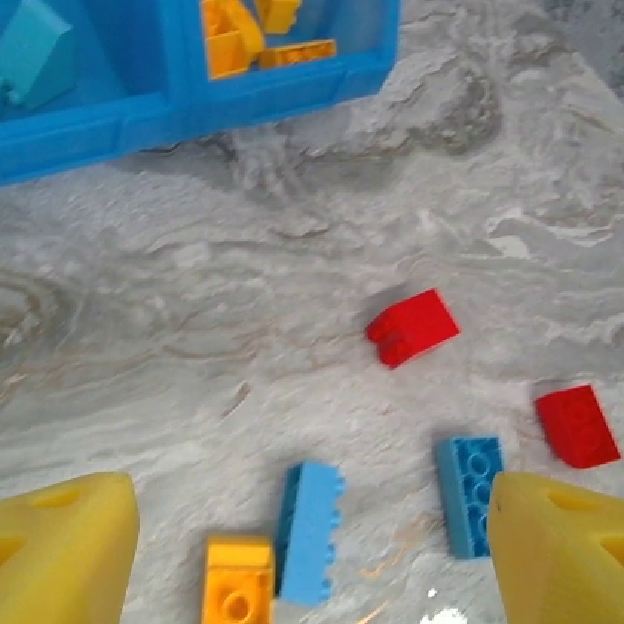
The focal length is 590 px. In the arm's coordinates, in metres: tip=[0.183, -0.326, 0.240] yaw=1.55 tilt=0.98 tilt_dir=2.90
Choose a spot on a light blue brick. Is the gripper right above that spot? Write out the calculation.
Light blue brick: at (467, 462)
Going straight down, the gripper lands at: (173, 570)
Offset right in the picture ≈ 0.153 m
Offset up in the picture ≈ 0.056 m
Picture right, in the arm's axes = (cos(yaw), sin(yaw)) = (cos(1.55), sin(1.55)) = (0.021, 1.000)
Picture up, in the arm's axes = (-sin(yaw), cos(yaw)) = (-1.000, 0.021)
Move = offset right · picture right + offset up · picture up = 0.153 · (0.021, 1.000) + 0.056 · (-1.000, 0.021) = (-0.053, 0.154) m
New position = tip + move = (0.183, -0.326) + (-0.053, 0.154) = (0.130, -0.172) m
Length of the move = √((-0.053)² + 0.154²) = 0.163 m
Lined up (within 0.02 m)? 0.163 ≥ 0.02, so no
